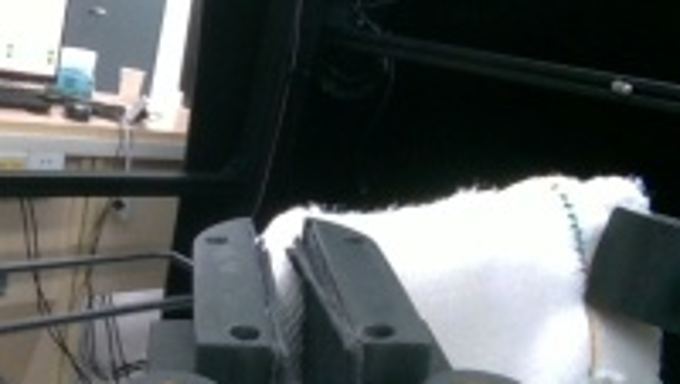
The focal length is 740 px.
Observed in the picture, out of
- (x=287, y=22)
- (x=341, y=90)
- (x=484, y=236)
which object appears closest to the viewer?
(x=484, y=236)

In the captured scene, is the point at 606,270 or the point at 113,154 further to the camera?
the point at 113,154

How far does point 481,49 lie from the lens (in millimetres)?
1371

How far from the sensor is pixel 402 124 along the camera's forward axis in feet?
4.93

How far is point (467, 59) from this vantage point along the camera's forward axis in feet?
4.35

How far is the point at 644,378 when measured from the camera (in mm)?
190

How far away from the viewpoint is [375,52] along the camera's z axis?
1444 mm

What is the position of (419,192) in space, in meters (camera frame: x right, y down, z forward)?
(0.146, 0.002, 1.483)

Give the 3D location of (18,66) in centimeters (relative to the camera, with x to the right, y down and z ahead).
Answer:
(-76.9, -30.6, 168.8)

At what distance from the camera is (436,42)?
1427 mm

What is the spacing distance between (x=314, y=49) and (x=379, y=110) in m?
0.18

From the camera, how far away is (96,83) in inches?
88.80

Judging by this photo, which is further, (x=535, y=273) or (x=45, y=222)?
(x=45, y=222)

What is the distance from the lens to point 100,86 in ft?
7.41

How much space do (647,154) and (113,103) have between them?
4.074ft

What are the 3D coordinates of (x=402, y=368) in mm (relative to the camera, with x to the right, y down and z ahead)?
(5, 16, 68)

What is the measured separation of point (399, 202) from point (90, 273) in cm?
70.6

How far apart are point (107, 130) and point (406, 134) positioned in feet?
2.09

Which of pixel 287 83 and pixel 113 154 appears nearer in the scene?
pixel 287 83

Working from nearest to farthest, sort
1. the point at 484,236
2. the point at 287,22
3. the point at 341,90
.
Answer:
the point at 484,236 < the point at 287,22 < the point at 341,90

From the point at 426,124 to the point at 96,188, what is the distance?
0.64 meters

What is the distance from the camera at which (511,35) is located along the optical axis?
1336mm

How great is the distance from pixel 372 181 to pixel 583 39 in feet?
1.58
